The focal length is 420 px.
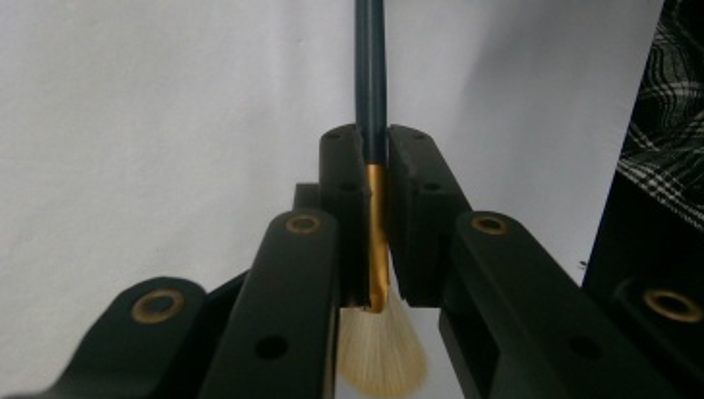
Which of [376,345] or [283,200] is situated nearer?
[376,345]

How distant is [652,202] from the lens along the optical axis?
0.226 meters

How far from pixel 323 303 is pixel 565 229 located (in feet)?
0.422

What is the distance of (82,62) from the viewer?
137 millimetres

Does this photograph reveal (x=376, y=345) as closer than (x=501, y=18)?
Yes

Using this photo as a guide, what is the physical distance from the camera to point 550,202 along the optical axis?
158mm

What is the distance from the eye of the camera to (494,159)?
156 mm

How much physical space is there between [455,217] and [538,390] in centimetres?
3.7

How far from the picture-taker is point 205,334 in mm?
64

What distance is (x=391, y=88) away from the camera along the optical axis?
0.154m

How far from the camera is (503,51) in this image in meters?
0.163

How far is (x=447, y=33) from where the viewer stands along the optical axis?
160mm

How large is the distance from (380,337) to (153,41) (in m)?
0.121

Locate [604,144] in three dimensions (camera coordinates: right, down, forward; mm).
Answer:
(99, -22, 165)

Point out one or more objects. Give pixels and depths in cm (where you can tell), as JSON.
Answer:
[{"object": "white table", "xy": [132, 93], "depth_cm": 13.9}, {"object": "slim paintbrush", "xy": [370, 86]}]

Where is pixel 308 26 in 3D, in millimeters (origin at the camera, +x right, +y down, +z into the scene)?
(-16, -62, 151)

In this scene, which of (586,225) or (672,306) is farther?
(586,225)

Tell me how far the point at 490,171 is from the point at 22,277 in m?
0.159
